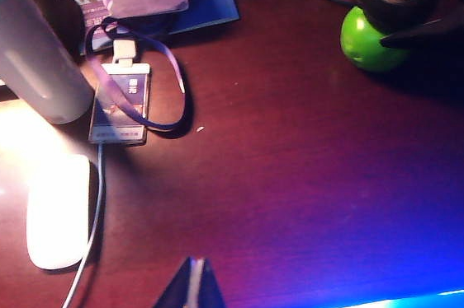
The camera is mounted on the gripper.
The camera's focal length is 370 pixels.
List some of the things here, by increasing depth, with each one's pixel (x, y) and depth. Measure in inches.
white computer mouse: [58, 221]; 14.3 in
green ball: [360, 41]; 15.7 in
id card badge: [109, 124]; 16.6 in

